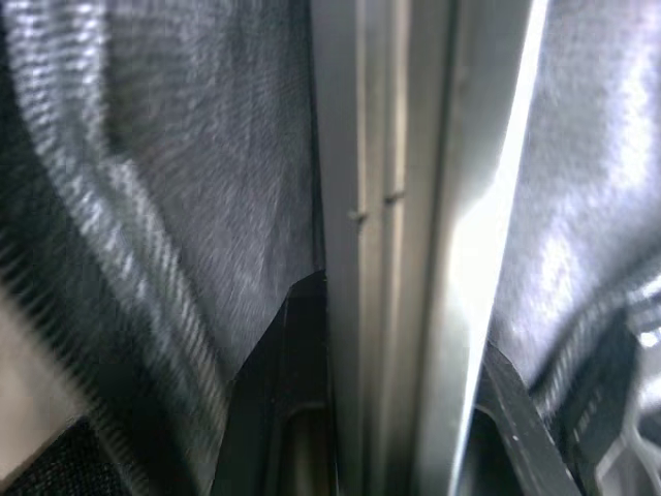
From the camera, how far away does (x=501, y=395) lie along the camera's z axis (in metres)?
0.061

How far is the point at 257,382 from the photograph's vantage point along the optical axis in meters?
0.061

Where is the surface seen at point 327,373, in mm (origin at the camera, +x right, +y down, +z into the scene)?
(0, 19, 62)

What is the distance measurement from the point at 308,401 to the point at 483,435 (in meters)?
0.026

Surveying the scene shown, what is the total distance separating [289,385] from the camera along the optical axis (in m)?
0.060

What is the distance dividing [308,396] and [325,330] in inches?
0.46

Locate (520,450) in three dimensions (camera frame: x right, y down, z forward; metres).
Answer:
(0.026, 0.028, 0.055)

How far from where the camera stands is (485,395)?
0.201 ft

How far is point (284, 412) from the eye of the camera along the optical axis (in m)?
0.057

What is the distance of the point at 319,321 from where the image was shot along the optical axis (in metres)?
0.068

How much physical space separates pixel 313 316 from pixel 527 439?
0.120 feet

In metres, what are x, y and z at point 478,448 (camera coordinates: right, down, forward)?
(0.022, 0.030, 0.060)

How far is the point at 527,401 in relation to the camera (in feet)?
0.201

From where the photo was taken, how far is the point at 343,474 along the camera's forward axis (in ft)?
0.201

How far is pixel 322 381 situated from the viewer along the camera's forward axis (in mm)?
60
